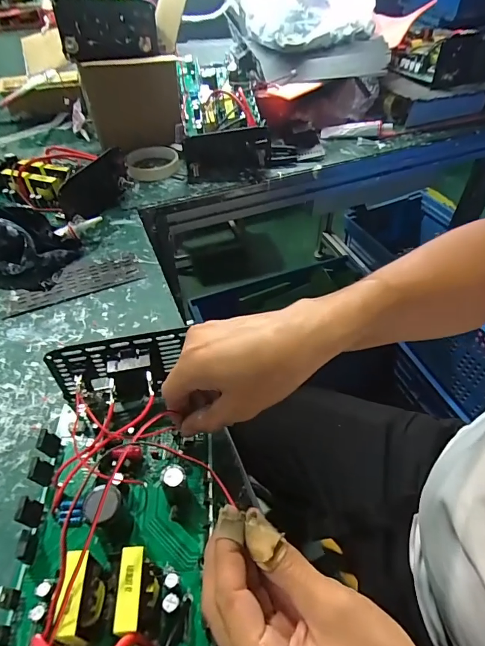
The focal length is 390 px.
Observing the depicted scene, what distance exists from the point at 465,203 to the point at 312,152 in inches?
17.85

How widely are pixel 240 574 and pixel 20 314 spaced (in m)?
0.345

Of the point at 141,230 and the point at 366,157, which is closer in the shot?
the point at 141,230

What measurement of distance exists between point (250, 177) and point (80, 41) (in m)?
0.299

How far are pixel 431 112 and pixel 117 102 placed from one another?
1.761 ft

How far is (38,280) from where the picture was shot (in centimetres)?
45.9

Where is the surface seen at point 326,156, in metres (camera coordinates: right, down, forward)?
(0.138, -0.275, 0.645)

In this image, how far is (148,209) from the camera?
1.845 feet

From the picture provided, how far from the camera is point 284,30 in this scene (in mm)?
712

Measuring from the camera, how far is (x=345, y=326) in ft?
0.859

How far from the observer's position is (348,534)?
0.482 m

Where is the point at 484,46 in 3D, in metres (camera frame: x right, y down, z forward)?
(0.433, -0.494, 0.700)

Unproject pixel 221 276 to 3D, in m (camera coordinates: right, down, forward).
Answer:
(-0.089, -0.194, 1.635)

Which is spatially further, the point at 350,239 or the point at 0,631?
the point at 350,239

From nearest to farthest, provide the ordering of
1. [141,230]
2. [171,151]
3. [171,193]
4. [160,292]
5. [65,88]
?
[160,292] → [141,230] → [171,193] → [171,151] → [65,88]

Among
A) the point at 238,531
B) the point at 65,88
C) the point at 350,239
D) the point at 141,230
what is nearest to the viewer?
the point at 238,531

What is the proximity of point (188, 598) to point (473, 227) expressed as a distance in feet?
1.167

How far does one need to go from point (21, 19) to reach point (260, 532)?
1.672 metres

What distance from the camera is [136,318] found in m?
0.416

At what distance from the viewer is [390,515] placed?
41.8cm

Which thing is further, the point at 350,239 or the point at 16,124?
the point at 350,239

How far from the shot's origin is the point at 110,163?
0.534 metres

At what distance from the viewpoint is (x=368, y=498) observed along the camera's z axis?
1.647 ft
